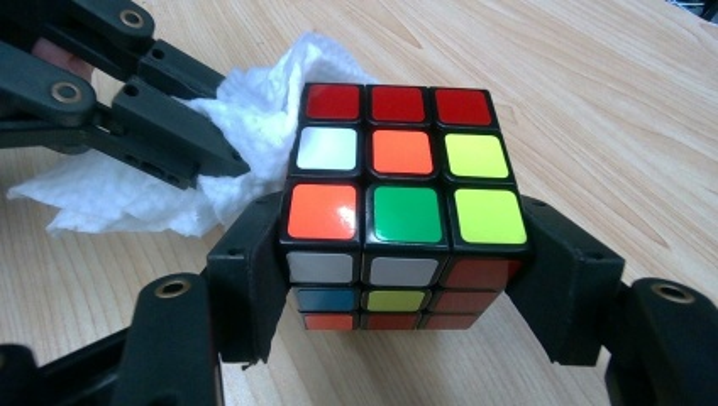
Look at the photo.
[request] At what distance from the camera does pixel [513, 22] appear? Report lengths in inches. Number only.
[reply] 10.4
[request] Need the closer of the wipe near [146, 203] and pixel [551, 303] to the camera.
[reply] pixel [551, 303]
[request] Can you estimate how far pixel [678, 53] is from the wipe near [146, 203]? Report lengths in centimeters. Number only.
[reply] 32.4
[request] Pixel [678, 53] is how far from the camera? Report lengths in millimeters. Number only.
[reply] 245
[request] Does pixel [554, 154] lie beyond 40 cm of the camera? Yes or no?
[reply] No
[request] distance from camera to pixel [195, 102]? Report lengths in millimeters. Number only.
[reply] 90
